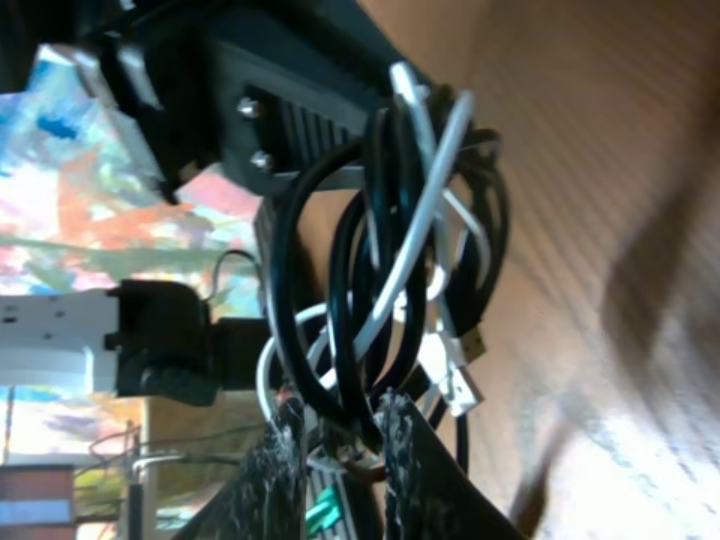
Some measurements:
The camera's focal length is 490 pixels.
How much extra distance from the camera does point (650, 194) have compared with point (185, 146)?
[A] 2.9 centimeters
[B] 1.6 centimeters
[A] 2.9 centimeters
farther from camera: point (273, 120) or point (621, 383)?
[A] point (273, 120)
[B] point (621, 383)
[B] point (621, 383)
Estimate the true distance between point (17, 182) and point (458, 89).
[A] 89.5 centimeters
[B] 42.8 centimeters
[A] 89.5 centimeters
